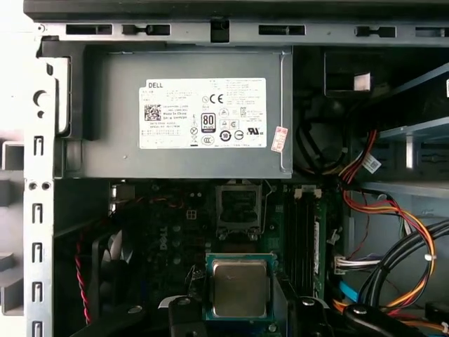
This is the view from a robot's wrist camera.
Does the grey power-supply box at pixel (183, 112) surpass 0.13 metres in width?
No.
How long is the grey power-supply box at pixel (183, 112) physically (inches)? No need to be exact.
5 inches.
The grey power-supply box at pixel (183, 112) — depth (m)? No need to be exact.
0.17 metres.
